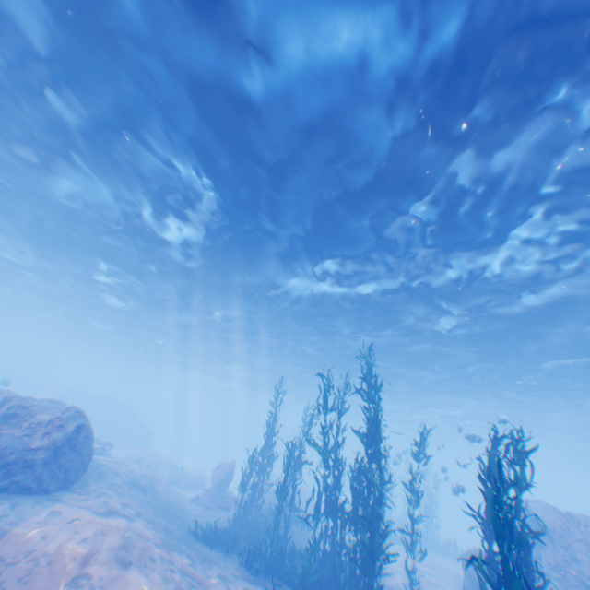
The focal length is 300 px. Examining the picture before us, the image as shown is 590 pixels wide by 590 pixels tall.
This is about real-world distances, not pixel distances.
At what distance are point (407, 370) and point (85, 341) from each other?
45.2 metres

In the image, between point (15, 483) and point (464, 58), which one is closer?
point (464, 58)

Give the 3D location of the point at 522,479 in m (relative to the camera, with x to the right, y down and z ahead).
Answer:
(5.49, 4.46, 7.12)

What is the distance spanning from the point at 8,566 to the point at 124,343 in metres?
37.3

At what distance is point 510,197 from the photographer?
10.1 meters

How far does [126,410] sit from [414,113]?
4938 cm

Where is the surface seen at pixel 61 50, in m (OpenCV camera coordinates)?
(-7.20, -7.54, 9.09)

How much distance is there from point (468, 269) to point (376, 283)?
4327 mm

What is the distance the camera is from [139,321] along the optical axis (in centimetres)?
3031

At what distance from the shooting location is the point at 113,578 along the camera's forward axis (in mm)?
6605

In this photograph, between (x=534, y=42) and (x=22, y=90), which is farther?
(x=22, y=90)

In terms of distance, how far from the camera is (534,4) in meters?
6.22

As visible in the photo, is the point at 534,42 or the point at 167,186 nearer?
the point at 534,42

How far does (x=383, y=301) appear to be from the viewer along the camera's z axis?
56.7ft

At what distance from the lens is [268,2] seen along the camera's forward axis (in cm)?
711

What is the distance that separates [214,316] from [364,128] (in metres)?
19.4

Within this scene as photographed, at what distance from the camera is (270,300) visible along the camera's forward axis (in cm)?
2028

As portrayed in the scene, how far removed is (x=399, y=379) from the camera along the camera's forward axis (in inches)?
1117

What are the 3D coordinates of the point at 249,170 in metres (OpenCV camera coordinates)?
(-1.76, -4.82, 11.39)

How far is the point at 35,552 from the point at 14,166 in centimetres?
1597

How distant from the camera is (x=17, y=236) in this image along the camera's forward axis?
20.2 metres

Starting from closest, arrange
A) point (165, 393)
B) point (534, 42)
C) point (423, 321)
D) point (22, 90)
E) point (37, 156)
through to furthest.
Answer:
1. point (534, 42)
2. point (22, 90)
3. point (37, 156)
4. point (423, 321)
5. point (165, 393)

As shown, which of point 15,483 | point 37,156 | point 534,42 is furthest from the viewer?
point 37,156
